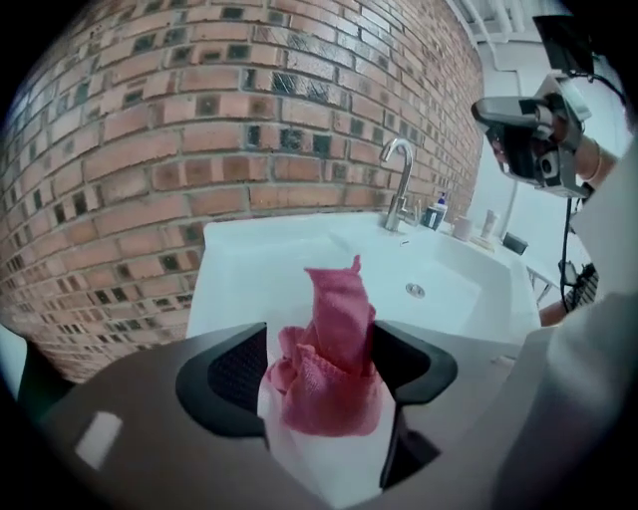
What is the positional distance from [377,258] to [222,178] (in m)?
0.388

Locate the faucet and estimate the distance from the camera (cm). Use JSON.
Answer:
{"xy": [402, 183], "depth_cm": 39.4}

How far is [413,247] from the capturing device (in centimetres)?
46.3

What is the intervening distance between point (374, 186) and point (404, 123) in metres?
0.254

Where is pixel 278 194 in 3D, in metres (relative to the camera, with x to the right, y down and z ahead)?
(-0.093, -0.131, 0.320)

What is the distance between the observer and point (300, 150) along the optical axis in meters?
0.292

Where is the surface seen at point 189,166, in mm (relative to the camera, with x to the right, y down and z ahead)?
(-243, -161, 206)

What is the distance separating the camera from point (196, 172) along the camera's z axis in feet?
0.715

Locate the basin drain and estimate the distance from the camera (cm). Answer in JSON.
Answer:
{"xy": [415, 289], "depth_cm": 38.6}

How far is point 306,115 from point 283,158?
0.365ft

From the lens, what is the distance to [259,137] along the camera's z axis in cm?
24.2

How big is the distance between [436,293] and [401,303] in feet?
0.515

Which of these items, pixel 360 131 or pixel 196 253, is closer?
pixel 196 253

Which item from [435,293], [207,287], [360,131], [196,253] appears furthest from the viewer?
[435,293]

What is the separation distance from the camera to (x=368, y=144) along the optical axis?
1.164ft

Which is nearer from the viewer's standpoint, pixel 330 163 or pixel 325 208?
pixel 330 163

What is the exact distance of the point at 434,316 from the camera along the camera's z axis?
0.318 m

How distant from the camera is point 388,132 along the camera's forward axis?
360mm

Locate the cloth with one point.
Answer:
(335,358)

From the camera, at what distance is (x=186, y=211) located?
9.45 inches
